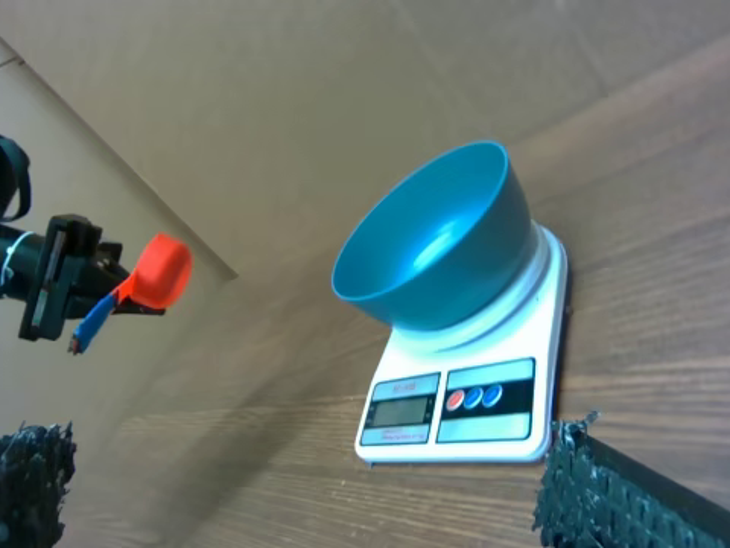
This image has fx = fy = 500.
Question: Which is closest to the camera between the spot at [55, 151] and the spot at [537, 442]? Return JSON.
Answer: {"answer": "spot at [537, 442]"}

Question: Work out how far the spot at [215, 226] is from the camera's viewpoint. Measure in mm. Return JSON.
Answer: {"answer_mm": 960}

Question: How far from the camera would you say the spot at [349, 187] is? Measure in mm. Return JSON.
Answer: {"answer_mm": 771}

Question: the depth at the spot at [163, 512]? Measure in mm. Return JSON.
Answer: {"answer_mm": 540}

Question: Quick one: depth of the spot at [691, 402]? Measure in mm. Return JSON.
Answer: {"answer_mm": 265}

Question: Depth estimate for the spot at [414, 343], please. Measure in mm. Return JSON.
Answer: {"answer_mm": 392}

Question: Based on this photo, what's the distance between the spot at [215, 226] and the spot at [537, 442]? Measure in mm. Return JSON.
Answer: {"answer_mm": 804}

